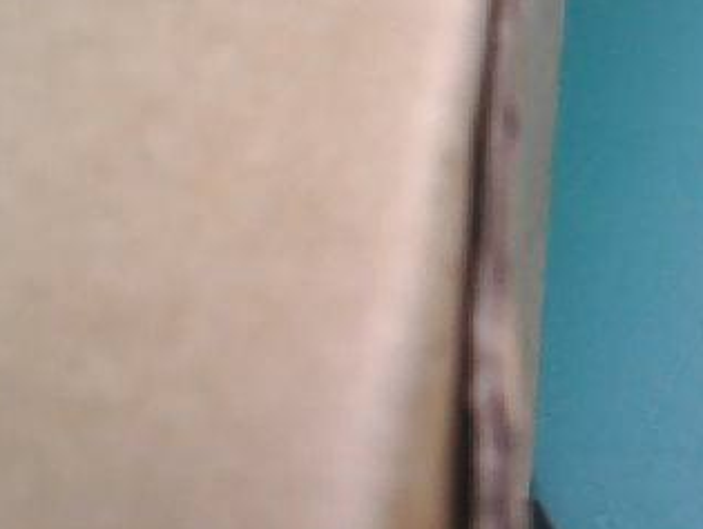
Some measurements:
The z-distance from the camera to the spot at (681, 494) is 9 inches.
From the lens, the spot at (663, 3) is about 12 inches away.
The distance between the lens and the spot at (541, 369) is 10 inches.
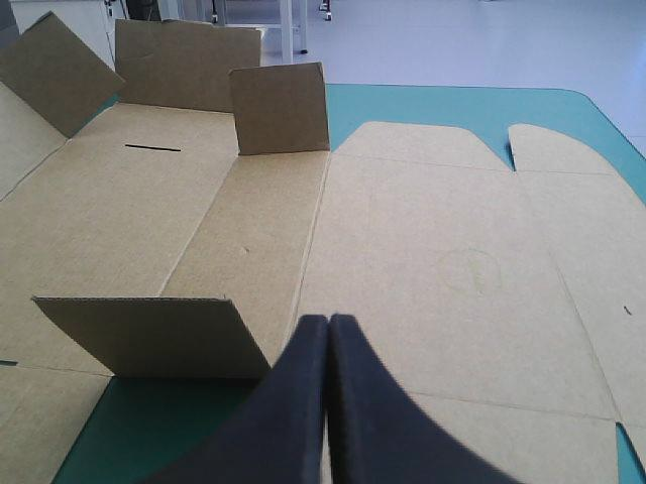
The z-distance from the camera to the teal-green cover near (453, 105) is 24 inches.
From the lens, the spot at (332, 266) is about 15 inches away.
The distance between the lens and the brown box near (435, 273) is 14 inches.
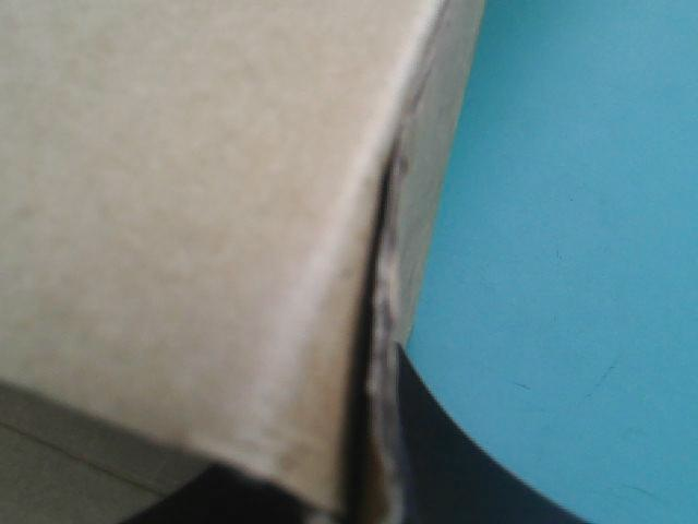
The z-distance from the camera to the spot at (525, 34) is 12 inches.
From the lens, the spot at (557, 321) is about 9 inches away.
The distance between the lens and the spot at (628, 150) is 11 inches.
